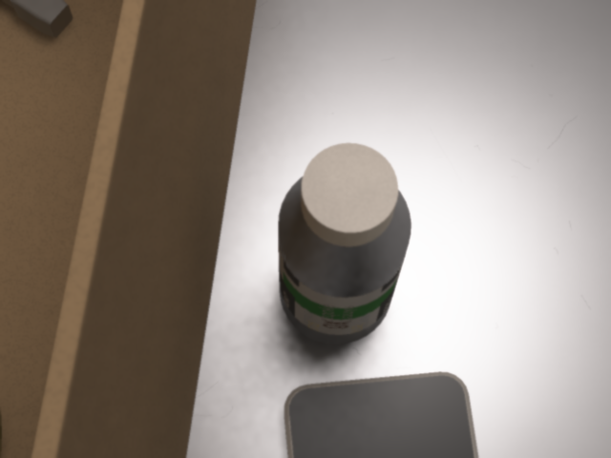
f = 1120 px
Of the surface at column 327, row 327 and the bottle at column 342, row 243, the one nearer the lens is the bottle at column 342, row 243.
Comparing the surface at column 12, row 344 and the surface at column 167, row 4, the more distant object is the surface at column 12, row 344.
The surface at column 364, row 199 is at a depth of 34.3 centimetres.
